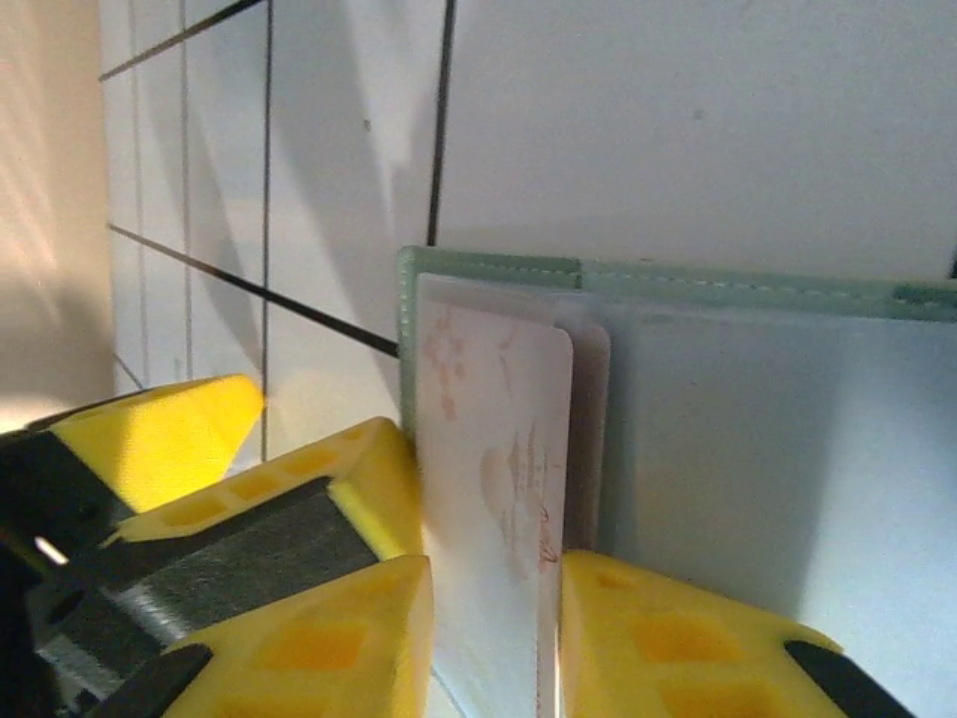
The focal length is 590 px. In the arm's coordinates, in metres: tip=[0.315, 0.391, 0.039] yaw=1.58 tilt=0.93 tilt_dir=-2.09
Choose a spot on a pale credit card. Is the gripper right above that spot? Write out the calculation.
Pale credit card: at (494, 462)
Going straight down, the gripper lands at: (582, 549)
Error right in the picture ~ -0.017 m
Error up in the picture ~ 0.015 m
Picture right, in the arm's axes = (cos(yaw), sin(yaw)) = (cos(1.58), sin(1.58)) = (-0.009, 1.000)
Picture up, in the arm's axes = (-sin(yaw), cos(yaw)) = (-1.000, -0.009)
Move = error right * picture right + error up * picture up = -0.017 * (-0.009, 1.000) + 0.015 * (-1.000, -0.009) = (-0.015, -0.017) m
Target = tip + move = (0.315, 0.391) + (-0.015, -0.017) = (0.300, 0.374) m
Length of the move = sqrt((-0.015)**2 + (-0.017)**2) = 0.023 m
Lined up (within 0.02 m)? 0.023 >= 0.02, so no
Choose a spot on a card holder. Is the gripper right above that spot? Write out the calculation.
Card holder: at (748, 449)
Going straight down, the gripper lands at: (582, 549)
Error right in the picture ~ 0.029 m
Error up in the picture ~ 0.022 m
Picture right, in the arm's axes = (cos(yaw), sin(yaw)) = (cos(1.58), sin(1.58)) = (-0.009, 1.000)
Picture up, in the arm's axes = (-sin(yaw), cos(yaw)) = (-1.000, -0.009)
Move = error right * picture right + error up * picture up = 0.029 * (-0.009, 1.000) + 0.022 * (-1.000, -0.009) = (-0.022, 0.029) m
Target = tip + move = (0.315, 0.391) + (-0.022, 0.029) = (0.293, 0.420) m
Length of the move = sqrt((-0.022)**2 + 0.029**2) = 0.036 m
Lined up (within 0.02 m)? 0.036 >= 0.02, so no
